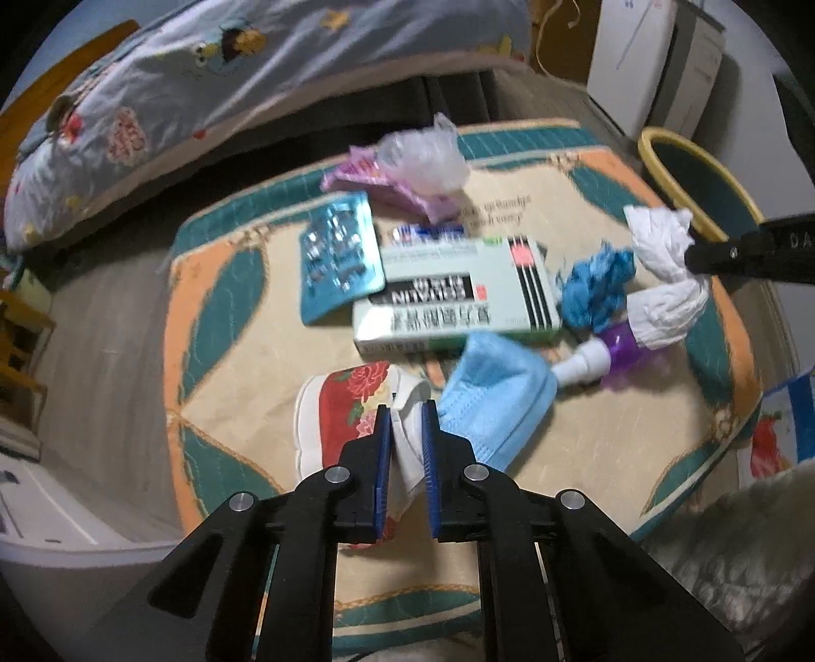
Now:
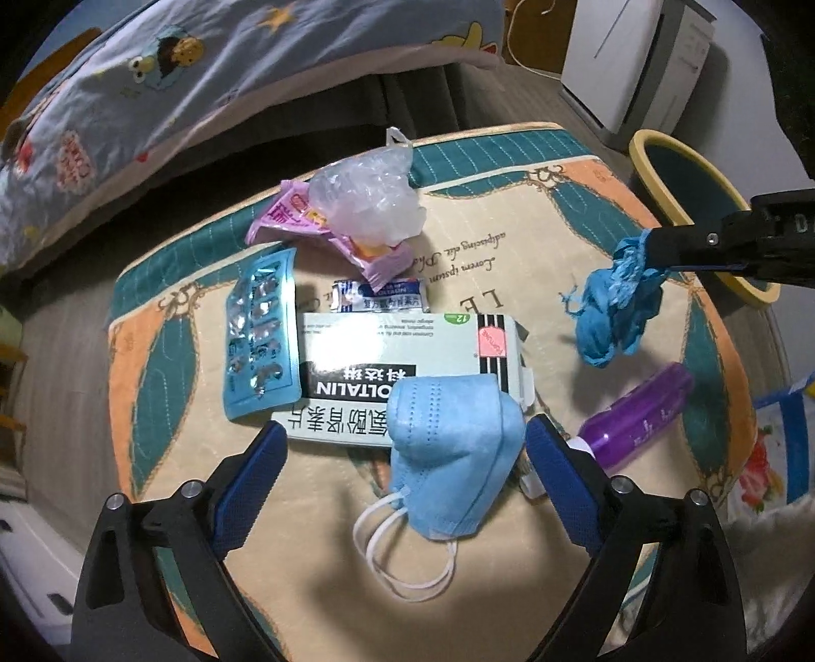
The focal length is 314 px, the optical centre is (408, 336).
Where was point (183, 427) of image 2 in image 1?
[246, 334]
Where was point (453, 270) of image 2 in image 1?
[489, 219]
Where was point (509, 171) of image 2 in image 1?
[534, 156]
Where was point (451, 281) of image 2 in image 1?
[488, 227]
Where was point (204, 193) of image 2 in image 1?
[251, 177]
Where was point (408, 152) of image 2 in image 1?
[453, 131]
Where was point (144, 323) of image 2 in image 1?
[214, 255]
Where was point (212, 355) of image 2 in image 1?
[283, 277]
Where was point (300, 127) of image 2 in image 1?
[351, 118]
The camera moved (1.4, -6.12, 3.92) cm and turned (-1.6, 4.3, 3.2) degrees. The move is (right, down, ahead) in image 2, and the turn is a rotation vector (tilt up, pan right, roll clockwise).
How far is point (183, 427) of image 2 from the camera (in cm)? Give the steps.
In image 1: (246, 334)
Lens distortion: too large to triangulate
Depth ≈ 16.2 cm
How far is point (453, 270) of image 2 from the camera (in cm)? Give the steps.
In image 1: (489, 219)
Lens distortion: too large to triangulate
Depth ≈ 20.0 cm
